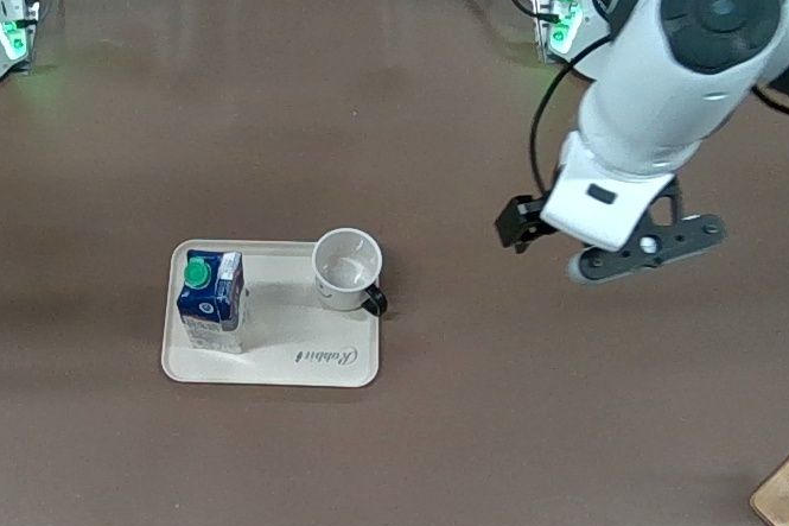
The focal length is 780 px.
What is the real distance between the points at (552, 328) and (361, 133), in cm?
42.0
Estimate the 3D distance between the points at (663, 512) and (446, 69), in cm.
74.9
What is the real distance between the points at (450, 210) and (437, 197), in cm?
2.8
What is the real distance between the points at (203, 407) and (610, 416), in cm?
56.1
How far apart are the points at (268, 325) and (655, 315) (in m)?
0.556
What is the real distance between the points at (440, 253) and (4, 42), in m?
0.784
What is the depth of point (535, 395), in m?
1.083
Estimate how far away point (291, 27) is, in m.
1.302
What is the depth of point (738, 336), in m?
1.111
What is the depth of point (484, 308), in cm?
112.9
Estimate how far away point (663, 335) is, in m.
1.116
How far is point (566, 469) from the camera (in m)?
1.048
